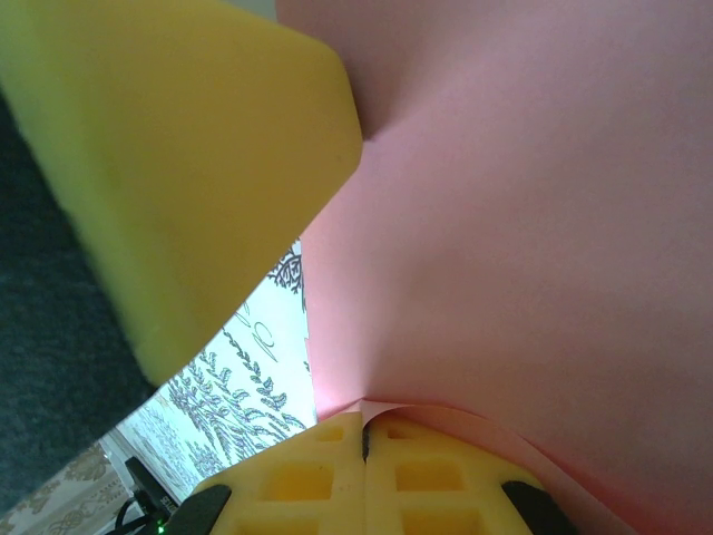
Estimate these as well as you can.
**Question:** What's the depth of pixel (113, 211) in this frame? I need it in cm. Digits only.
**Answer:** 3.2

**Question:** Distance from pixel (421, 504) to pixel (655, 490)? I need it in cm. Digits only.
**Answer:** 3.0

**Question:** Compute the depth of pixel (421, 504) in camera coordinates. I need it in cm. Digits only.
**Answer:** 5.8

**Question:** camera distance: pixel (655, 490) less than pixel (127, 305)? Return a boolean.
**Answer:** False

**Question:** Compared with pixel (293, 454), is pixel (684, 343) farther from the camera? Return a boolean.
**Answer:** False

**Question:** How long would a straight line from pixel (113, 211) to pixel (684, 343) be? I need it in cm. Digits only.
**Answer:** 5.6

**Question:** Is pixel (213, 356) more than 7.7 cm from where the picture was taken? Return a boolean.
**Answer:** True

